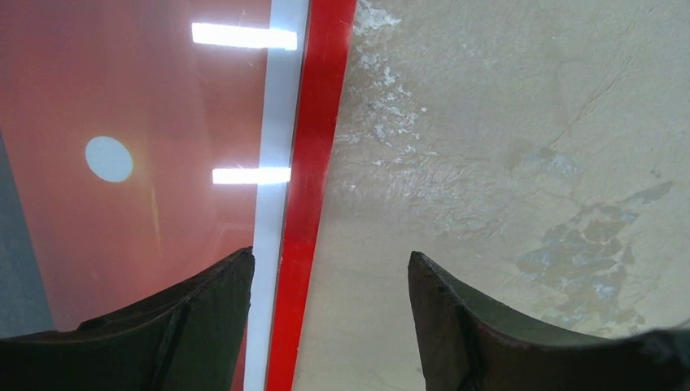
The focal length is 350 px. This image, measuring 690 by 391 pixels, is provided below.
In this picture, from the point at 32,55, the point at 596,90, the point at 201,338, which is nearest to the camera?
the point at 201,338

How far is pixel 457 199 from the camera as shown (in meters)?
0.230

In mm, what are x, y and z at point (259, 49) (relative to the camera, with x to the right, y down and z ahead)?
(-44, -72, 169)

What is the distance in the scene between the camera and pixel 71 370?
0.161 ft

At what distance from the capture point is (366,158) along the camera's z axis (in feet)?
0.693

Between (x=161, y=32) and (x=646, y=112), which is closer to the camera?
(x=161, y=32)

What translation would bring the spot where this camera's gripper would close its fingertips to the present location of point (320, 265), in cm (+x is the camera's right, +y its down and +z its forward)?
(-1.3, 2.3, 9.9)

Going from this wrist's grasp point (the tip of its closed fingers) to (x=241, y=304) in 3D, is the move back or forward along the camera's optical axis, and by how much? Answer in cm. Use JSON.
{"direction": "back", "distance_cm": 2.2}

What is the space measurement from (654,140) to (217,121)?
0.877ft

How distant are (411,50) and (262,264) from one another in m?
0.160

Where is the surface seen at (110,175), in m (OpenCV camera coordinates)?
(-0.137, -0.013, 0.197)

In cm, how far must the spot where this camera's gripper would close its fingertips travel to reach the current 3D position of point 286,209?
7.2

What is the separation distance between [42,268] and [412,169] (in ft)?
0.803

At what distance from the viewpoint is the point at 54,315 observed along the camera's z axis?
0.790 feet

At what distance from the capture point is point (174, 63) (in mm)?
173

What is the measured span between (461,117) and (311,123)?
0.290 ft

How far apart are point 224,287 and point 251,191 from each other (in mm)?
105

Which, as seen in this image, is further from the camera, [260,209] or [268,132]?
[260,209]

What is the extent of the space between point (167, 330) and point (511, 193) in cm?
21.6

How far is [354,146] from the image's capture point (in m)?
0.207

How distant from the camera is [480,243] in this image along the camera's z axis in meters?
0.249

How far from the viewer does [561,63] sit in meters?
0.193

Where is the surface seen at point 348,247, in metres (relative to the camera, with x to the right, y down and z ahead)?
(-0.001, 0.033, 0.241)

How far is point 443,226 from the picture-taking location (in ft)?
0.785

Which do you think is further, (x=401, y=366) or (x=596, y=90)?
(x=401, y=366)

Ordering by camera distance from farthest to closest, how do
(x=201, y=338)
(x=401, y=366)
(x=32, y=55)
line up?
(x=401, y=366) → (x=32, y=55) → (x=201, y=338)

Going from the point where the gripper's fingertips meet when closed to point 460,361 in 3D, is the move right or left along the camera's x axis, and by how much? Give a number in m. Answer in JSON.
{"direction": "right", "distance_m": 0.033}
